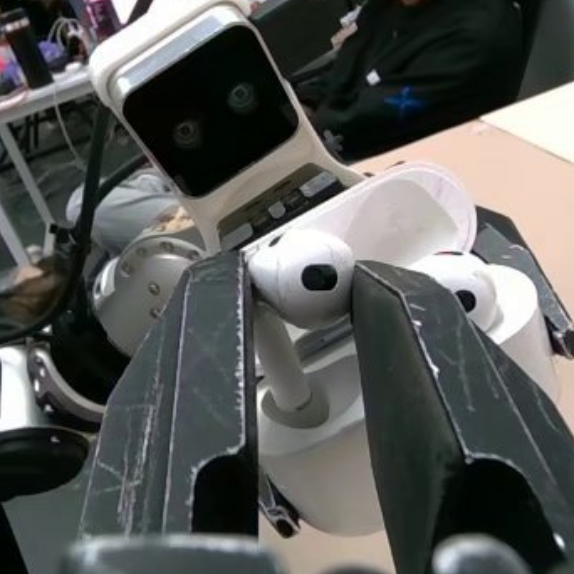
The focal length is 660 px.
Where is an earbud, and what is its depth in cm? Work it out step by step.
Location: (302, 272)
Endpoints: (301, 230), (301, 328)
Apparent size = 328 - 230 = 98 px
Actual size ≈ 1.5 cm
Distance = focal length * actual size / apparent size = 660 * 1.5 / 98 = 10.1 cm
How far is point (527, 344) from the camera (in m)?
0.11
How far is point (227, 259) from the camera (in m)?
0.09
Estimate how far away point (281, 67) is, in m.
0.19
